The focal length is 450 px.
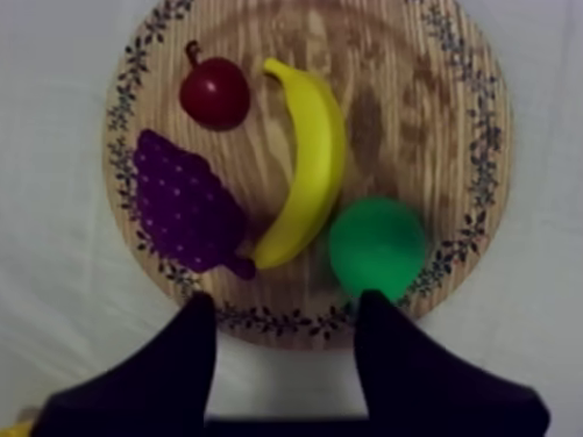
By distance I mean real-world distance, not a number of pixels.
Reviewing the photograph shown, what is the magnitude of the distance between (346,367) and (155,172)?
221 mm

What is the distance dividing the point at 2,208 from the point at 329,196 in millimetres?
336

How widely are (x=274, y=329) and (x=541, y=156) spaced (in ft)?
0.834

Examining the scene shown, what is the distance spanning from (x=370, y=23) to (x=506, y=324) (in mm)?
262

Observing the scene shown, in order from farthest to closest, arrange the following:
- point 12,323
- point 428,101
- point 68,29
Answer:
point 12,323 > point 68,29 > point 428,101

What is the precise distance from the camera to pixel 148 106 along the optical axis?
1.146 ft

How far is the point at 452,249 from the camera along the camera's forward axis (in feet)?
1.062

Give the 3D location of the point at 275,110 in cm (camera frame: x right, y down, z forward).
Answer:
(-1.2, -8.3, 33.9)

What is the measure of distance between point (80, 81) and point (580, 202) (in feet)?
1.437

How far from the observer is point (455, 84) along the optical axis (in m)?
0.306

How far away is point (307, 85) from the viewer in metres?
0.303

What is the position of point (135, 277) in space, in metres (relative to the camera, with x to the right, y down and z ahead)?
(-0.139, 0.052, 0.383)

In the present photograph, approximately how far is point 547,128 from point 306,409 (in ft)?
1.022

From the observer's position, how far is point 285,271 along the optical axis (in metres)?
0.354

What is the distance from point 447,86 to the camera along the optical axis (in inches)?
12.15

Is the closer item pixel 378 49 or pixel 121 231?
pixel 378 49

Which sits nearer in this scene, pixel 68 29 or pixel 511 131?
pixel 511 131

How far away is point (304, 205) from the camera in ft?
1.016

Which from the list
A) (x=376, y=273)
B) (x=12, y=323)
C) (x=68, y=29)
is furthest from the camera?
(x=12, y=323)

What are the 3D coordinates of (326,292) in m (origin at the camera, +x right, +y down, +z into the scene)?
(0.027, 0.058, 0.349)

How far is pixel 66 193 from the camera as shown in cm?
38.2

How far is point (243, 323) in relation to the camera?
361 millimetres

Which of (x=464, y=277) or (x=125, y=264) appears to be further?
(x=125, y=264)
